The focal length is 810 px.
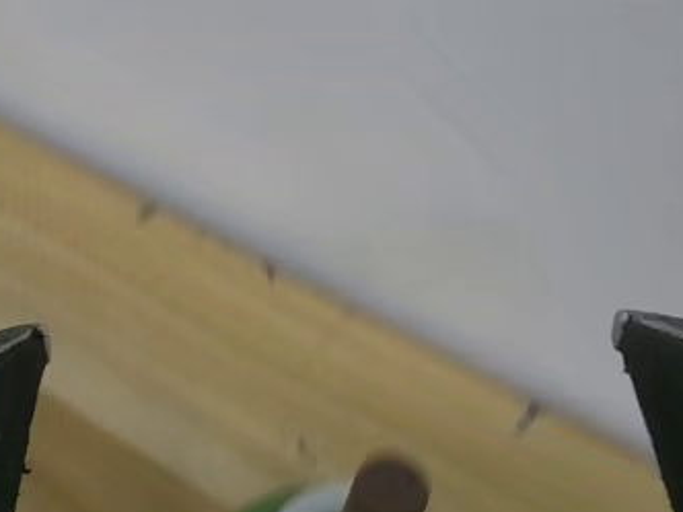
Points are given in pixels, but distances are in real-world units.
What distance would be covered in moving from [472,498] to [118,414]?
0.239ft

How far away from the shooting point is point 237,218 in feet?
0.603

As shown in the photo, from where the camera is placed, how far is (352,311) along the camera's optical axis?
0.185 m

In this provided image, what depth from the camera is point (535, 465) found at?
0.165 meters

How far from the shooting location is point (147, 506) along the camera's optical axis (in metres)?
0.151

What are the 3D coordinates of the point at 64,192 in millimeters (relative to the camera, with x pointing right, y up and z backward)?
(-70, 16, -200)

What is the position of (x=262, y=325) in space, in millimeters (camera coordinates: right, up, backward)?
(-18, -16, -181)

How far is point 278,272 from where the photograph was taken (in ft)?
0.620

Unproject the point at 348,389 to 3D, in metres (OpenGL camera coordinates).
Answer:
(0.001, -0.029, -0.173)

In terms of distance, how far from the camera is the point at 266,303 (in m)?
0.185

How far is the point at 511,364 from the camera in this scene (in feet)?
0.553

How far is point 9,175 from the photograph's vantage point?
20.2 centimetres

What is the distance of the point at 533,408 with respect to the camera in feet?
0.566

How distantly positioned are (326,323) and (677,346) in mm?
99
